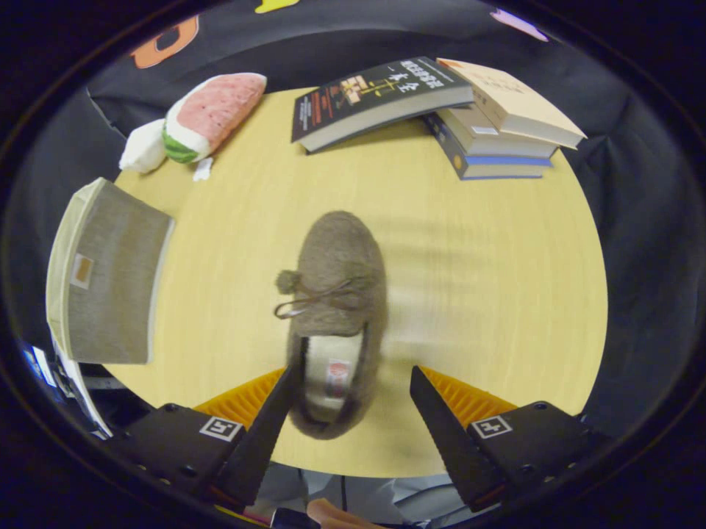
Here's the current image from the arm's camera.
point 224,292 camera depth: 26.1 cm
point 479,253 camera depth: 24.9 cm
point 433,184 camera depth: 28.1 cm
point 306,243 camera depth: 20.7 cm
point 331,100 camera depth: 27.3 cm
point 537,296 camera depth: 22.4 cm
